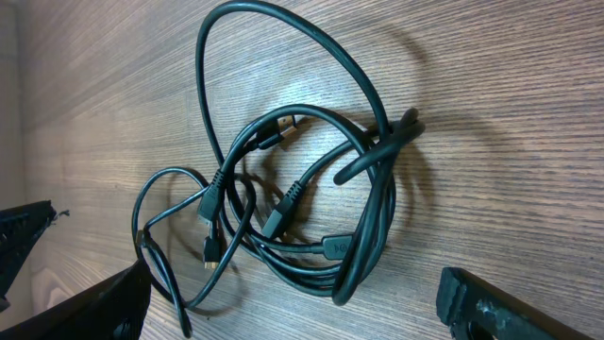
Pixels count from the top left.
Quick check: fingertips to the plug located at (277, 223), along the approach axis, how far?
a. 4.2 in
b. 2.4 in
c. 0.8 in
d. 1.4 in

a

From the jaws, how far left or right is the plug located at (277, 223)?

left 0.6 in

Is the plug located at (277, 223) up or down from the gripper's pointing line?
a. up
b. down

b

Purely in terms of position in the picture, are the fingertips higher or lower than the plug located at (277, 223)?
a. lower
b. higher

a

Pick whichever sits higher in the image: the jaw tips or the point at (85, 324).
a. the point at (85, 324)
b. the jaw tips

b

